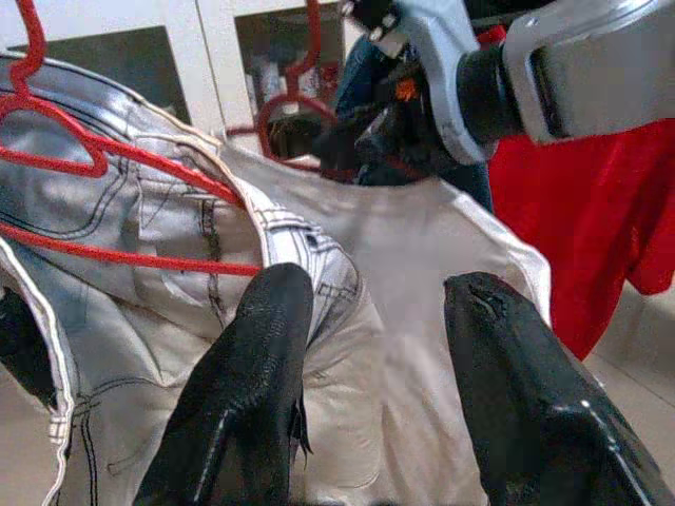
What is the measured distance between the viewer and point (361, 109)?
27.4 cm

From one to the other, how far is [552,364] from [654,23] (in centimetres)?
15.8

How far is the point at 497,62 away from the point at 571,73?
34 mm

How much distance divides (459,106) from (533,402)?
0.608ft

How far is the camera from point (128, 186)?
0.814 feet

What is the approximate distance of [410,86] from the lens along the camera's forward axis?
23.1 cm

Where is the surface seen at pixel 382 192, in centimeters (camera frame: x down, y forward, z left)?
(-4.2, 30.1, -2.9)

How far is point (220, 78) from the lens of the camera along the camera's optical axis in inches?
31.98

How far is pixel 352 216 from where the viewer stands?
0.320 meters

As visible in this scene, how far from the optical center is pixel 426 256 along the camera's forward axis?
308mm

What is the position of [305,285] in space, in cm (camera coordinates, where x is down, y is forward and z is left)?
(0.7, 9.9, 0.8)

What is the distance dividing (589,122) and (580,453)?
17.0 cm

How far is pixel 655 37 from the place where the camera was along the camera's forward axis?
6.19 inches

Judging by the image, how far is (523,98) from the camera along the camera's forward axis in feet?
0.639

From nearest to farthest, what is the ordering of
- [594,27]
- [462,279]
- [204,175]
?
1. [462,279]
2. [594,27]
3. [204,175]

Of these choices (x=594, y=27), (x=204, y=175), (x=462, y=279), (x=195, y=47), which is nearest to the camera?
(x=462, y=279)

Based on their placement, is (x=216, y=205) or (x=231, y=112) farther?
(x=231, y=112)

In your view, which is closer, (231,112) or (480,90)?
(480,90)

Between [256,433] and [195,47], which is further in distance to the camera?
[195,47]

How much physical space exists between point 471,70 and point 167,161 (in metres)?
0.158

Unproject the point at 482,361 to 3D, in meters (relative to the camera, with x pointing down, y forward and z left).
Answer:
(0.019, 0.075, -0.025)

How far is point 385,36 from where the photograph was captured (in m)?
0.222

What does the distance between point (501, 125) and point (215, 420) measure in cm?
20.1
